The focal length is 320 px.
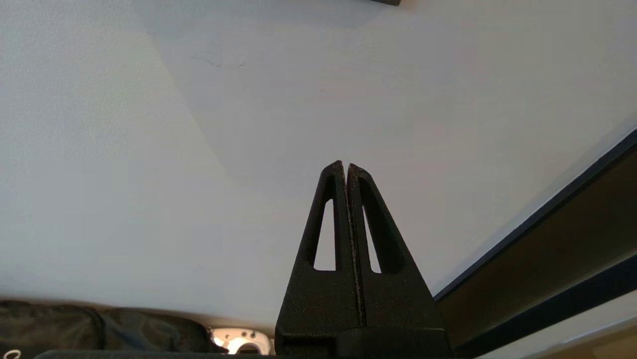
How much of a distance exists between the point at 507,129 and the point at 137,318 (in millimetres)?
649

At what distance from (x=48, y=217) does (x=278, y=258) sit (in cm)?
27.4

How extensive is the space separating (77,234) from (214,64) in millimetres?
320

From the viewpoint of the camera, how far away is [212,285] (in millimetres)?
521

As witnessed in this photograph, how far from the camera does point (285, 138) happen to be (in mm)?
280

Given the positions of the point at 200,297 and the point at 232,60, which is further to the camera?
the point at 200,297

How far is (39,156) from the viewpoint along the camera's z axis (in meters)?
0.295

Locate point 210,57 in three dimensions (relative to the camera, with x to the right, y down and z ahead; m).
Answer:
(-0.075, -0.088, 0.222)

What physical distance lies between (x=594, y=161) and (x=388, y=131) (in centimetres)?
20.3

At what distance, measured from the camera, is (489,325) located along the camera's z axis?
0.795 m

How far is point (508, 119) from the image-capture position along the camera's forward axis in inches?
10.43

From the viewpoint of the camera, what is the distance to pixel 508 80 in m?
0.236

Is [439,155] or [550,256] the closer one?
[439,155]

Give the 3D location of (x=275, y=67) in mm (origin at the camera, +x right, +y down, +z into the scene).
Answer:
(-31, -83, 227)

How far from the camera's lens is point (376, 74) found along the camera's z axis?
0.758 feet

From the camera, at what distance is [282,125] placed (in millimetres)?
268

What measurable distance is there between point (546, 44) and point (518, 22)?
0.030 meters

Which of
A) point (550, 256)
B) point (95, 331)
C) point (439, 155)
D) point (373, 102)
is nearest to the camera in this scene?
point (373, 102)

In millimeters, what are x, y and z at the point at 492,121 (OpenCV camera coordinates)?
(143, -52, 267)

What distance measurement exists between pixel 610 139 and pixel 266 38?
304 mm

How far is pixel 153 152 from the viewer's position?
0.292 meters

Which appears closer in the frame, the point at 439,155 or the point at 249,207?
the point at 439,155

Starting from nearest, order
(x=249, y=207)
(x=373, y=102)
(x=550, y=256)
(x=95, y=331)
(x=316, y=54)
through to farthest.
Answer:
(x=316, y=54), (x=373, y=102), (x=249, y=207), (x=550, y=256), (x=95, y=331)
